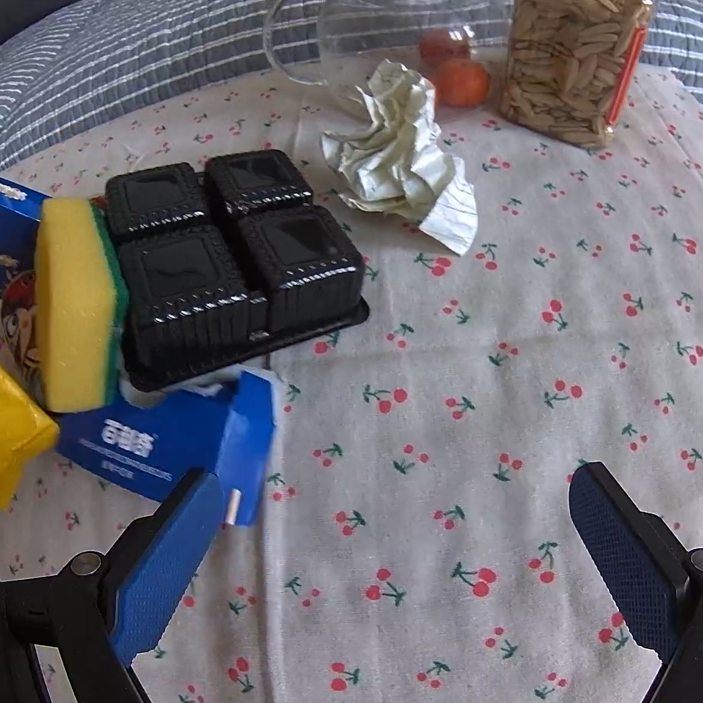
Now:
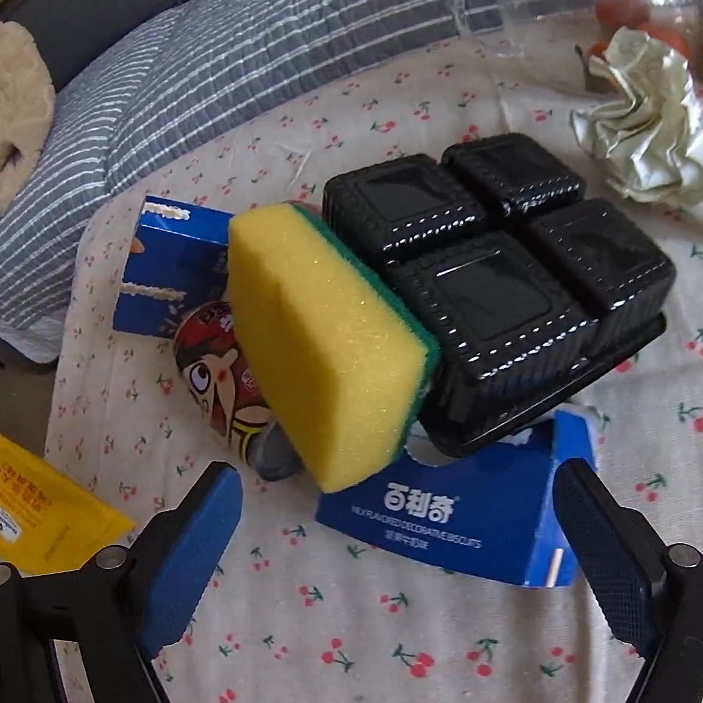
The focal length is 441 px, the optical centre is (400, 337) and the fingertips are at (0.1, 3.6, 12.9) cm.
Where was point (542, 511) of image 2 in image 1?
[219, 454]
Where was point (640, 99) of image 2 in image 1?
[382, 122]
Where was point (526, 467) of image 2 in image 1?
[209, 416]
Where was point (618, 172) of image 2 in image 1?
[350, 185]
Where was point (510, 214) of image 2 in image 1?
[231, 212]
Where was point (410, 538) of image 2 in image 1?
[120, 468]
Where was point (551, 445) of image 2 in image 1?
[232, 400]
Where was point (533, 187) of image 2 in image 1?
[255, 193]
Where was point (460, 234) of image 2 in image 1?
[180, 224]
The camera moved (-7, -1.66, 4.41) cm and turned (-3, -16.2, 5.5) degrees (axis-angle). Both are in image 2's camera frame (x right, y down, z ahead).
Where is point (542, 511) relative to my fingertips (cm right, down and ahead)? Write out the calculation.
In image 1: (219, 454)
Lens distortion: too large to triangulate
Depth by eye ~ 13.6 cm
Right of the camera ~ 4.8 cm
Down from the camera ~ 5.9 cm
From the fingertips = (right, down, depth) - fingertips = (4.8, 5.9, 13.6) - (0.1, 3.6, 12.9) = (4.7, 2.3, 0.7) cm
Between the fingers? no
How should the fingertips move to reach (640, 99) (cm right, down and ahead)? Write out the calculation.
In image 1: (382, 122)
Lens distortion: too large to triangulate
Depth by eye ~ 15.4 cm
Right of the camera ~ 10.7 cm
Down from the camera ~ -10.6 cm
From the fingertips = (right, down, depth) - fingertips = (10.7, -10.6, 15.4) - (0.1, 3.6, 12.9) = (10.6, -14.2, 2.5) cm
Between the fingers? no
